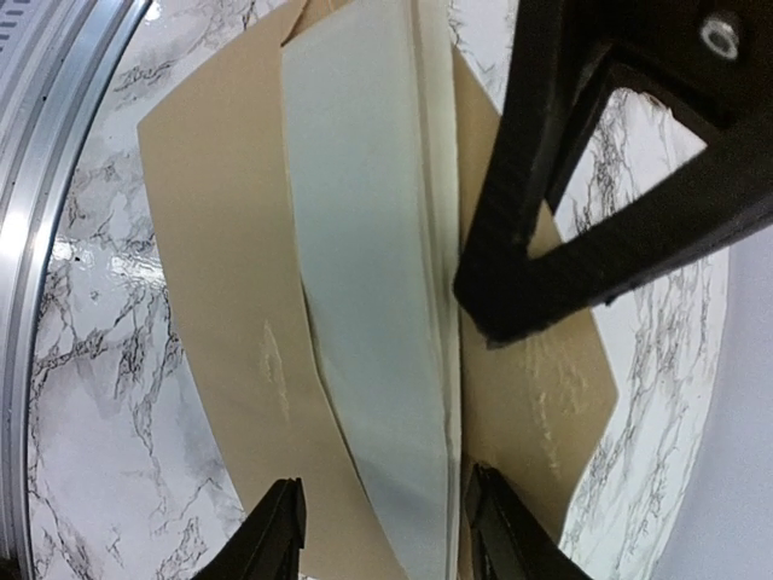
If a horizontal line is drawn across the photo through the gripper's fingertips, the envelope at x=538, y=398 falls above it.
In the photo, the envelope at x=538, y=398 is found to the right of the gripper.
